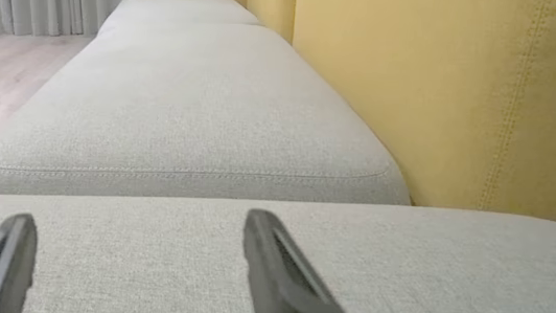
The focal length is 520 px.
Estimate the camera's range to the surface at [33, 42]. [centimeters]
Around 317.1 cm
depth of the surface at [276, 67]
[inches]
Around 40.1 in
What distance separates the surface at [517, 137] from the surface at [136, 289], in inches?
Around 18.0 in
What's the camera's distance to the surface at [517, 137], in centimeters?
Around 60.9 cm
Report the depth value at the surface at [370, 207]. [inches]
Around 19.6 in
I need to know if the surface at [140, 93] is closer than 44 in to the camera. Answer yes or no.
Yes
